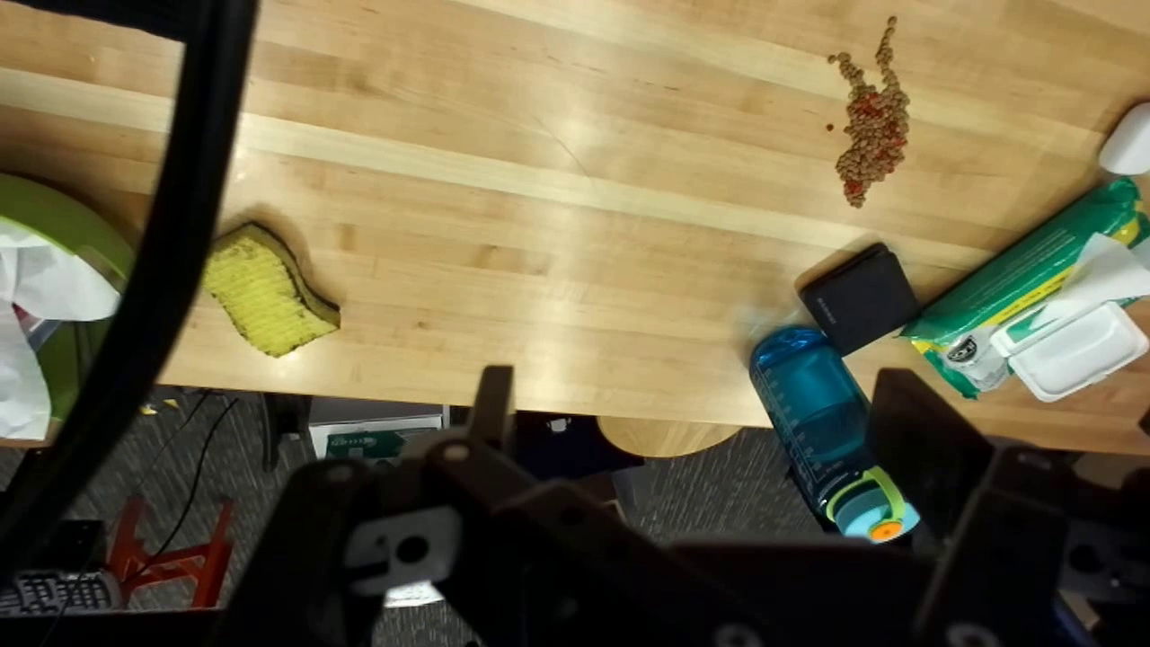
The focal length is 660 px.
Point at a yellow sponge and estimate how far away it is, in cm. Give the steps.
Location: (281, 315)
Opposite edges: (232, 322), (298, 267)
Apparent size = sqrt((298 - 232)^2 + (322 - 267)^2) = 86 px
True size: about 7.1 cm
Depth = focal length * true size / apparent size = 660 * 7.1 / 86 = 54.5 cm
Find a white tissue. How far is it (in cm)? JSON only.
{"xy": [49, 281], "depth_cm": 43.2}
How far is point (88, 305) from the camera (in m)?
0.431
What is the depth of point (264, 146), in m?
0.465
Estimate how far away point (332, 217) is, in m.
0.509
